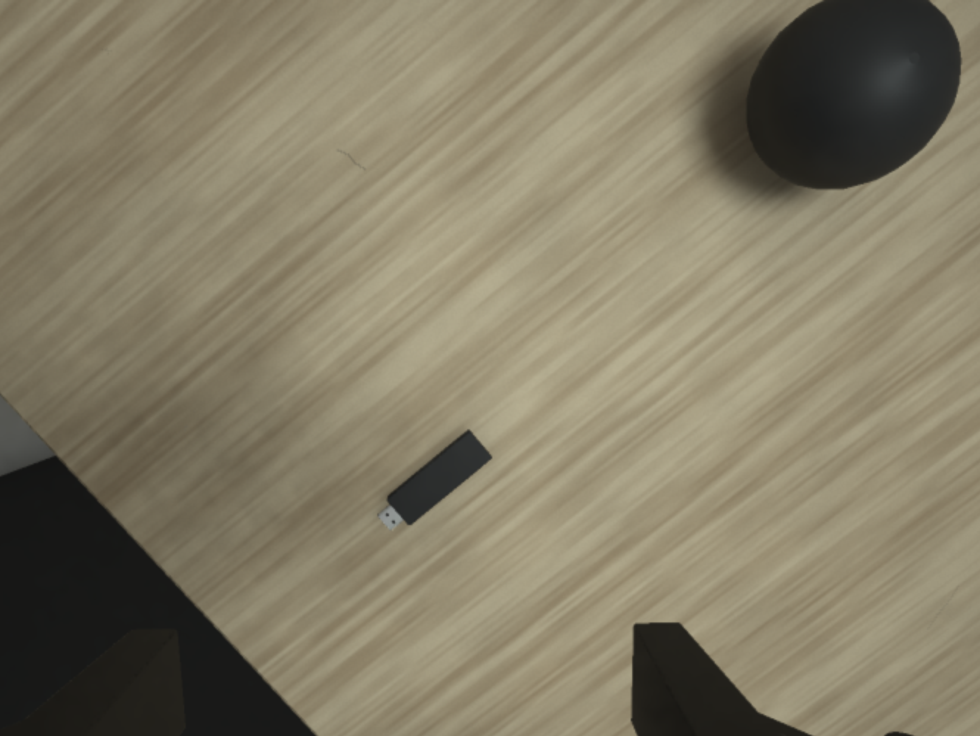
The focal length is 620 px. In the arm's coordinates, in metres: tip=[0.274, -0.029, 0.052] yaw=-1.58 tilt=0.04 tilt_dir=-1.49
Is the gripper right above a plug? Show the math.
Plug: pixel (435, 481)
Spot straight below the gripper: (423, 472)
Gap right in the image ≈ 0.004 m
Gap up in the image ≈ -0.003 m
Image right, in the arm's axes = (cos(yaw), sin(yaw)) = (cos(-1.58), sin(-1.58)) = (-0.009, -1.000)
Image up, in the arm's axes = (-sin(yaw), cos(yaw)) = (1.000, -0.009)
Move = gap right · image right + gap up · image up = 0.004 · (-0.009, -1.000) + (-0.003) · (1.000, -0.009) = (-0.003, -0.004) m
Target = tip + move = (0.274, -0.029) + (-0.003, -0.004) = (0.271, -0.033) m
Distance to move = √((-0.003)² + (-0.004)²) = 0.005 m
Lined up (within 0.02 m)? 0.005 < 0.02, so yes
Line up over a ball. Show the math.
Ball: pixel (852, 90)
Spot straight below the gripper: (423, 472)
Gap right in the image ≈ 0.123 m
Gap up in the image ≈ 0.117 m
Image right, in the arm's axes = (cos(yaw), sin(yaw)) = (cos(-1.58), sin(-1.58)) = (-0.009, -1.000)
Image up, in the arm's axes = (-sin(yaw), cos(yaw)) = (1.000, -0.009)
Move = gap right · image right + gap up · image up = 0.123 · (-0.009, -1.000) + 0.117 · (1.000, -0.009) = (0.116, -0.124) m
Target = tip + move = (0.274, -0.029) + (0.116, -0.124) = (0.390, -0.153) m
Distance to move = √(0.116² + (-0.124)²) = 0.170 m
Lined up before moving (within 0.02 m)? 0.170 ≥ 0.02, so no
